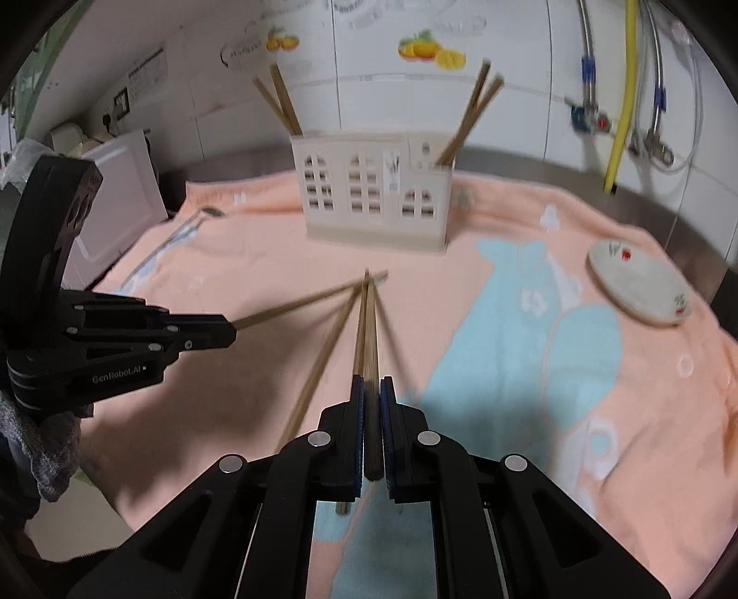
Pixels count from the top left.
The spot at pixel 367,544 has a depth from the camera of 12.2cm.
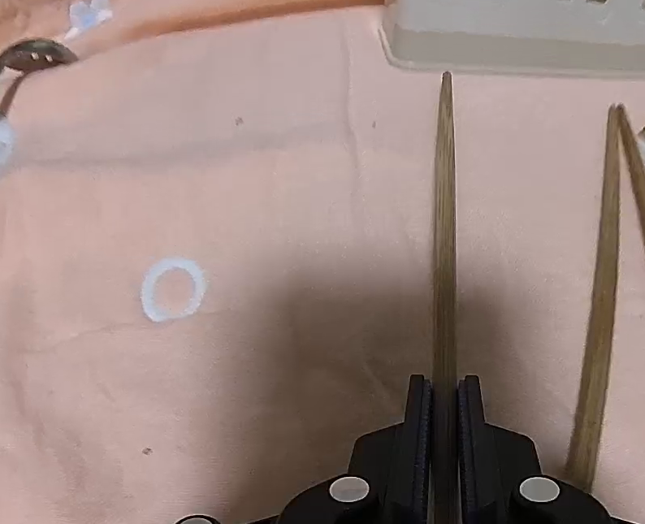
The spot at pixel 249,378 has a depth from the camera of 14.8cm.
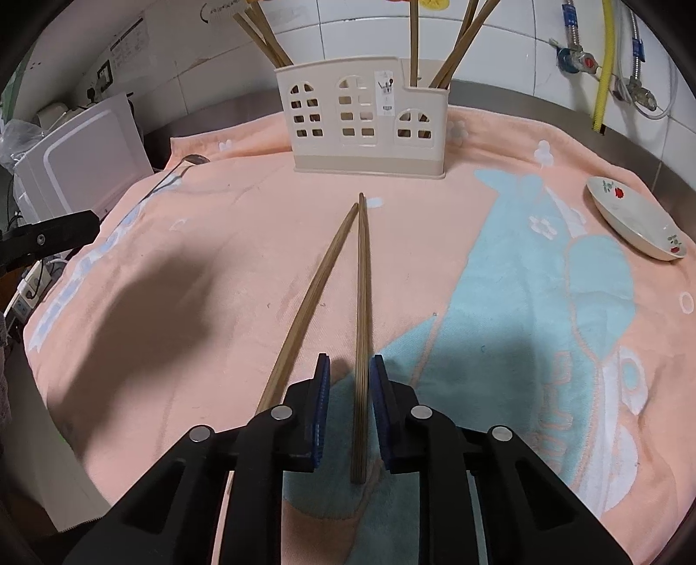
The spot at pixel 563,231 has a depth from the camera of 19.8cm.
